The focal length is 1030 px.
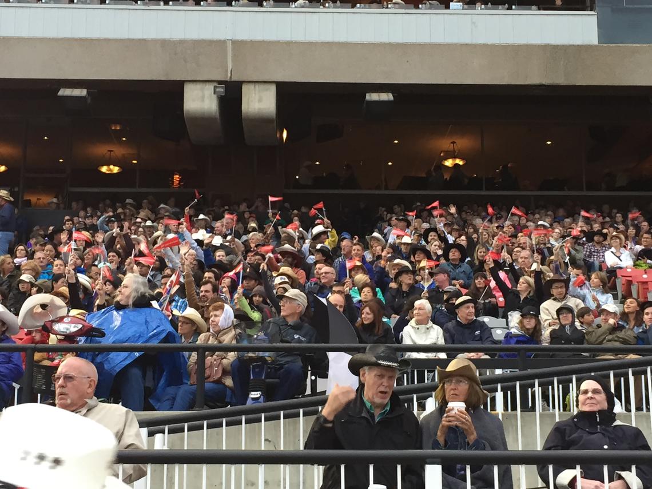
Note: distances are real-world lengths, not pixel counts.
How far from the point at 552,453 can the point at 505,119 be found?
954 inches

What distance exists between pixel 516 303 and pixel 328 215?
12705mm

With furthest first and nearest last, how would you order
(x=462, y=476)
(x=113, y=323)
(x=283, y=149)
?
(x=283, y=149) > (x=113, y=323) > (x=462, y=476)

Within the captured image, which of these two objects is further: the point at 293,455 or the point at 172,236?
the point at 172,236

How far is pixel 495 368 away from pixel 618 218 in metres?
13.3

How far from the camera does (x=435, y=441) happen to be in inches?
250

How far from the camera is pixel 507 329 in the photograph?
39.7 feet

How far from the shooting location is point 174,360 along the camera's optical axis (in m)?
9.80

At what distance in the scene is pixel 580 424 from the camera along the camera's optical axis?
7141 millimetres

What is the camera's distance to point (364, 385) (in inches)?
251

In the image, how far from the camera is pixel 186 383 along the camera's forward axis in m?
9.94

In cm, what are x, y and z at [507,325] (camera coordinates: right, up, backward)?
(222, -99, -1269)

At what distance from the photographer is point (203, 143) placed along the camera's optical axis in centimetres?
2552

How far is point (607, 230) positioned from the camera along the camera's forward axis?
20062 millimetres

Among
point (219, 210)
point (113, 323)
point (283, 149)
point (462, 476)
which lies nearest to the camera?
point (462, 476)

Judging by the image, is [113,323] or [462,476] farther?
[113,323]

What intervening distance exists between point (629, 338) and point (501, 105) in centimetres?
1781

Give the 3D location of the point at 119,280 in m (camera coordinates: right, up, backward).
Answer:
(-2.75, -0.48, -13.72)

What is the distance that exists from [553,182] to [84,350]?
21330 mm

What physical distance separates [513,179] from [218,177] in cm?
804

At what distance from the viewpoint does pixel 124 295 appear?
10.1 meters

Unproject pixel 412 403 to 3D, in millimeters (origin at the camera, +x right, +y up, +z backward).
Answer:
(753, -1382, -8977)

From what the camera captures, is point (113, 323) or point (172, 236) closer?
point (113, 323)
